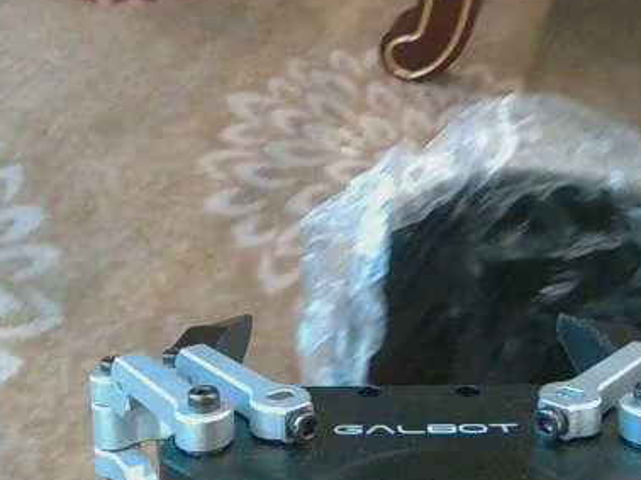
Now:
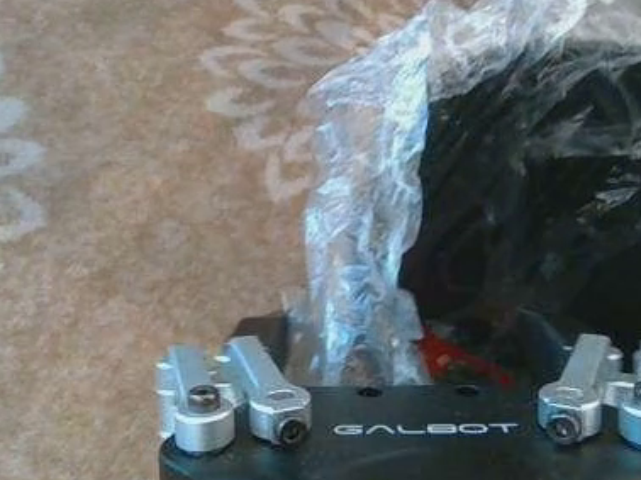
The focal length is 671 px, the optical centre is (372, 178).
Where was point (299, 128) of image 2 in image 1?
[289, 225]
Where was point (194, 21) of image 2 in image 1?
[193, 128]
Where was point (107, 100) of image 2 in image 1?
[116, 205]
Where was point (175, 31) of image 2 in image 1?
[176, 138]
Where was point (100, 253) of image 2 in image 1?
[112, 347]
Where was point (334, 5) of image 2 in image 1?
[319, 109]
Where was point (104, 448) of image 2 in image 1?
out of view
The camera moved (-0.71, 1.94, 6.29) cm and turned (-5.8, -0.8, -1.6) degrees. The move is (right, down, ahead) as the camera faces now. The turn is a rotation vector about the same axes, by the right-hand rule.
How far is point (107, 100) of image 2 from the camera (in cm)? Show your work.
Same point in image 1: (116, 205)
Lens distortion: small
Without the rotation = (116, 205) rotated by (5.8, 0.8, 1.6) degrees = (127, 130)
Shift in y = 130 - 100 = 30 px
Pixels from centre = 130 - 178 = -48 px
Depth = (focal length * move down - pixels from centre * move ahead) / shift = (671 * 1.94 - (-48) * 6.29) / 30 = (1301.74 - (-301.92)) / 30 = 1603.66 / 30 = 53.5 cm
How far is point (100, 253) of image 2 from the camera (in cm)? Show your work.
Same point in image 1: (112, 347)
Lens distortion: small
Without the rotation = (112, 347) rotated by (5.8, 0.8, 1.6) degrees = (124, 269)
Shift in x = 124 - 100 = 24 px
Pixels from centre = 124 - 372 = -248 px
Depth = (focal length * move right - pixels from centre * move ahead) / shift = (671 * (-0.71) - (-248) * 6.29) / 24 = (-476.41 - (-1559.92)) / 24 = 1083.51 / 24 = 45.1 cm
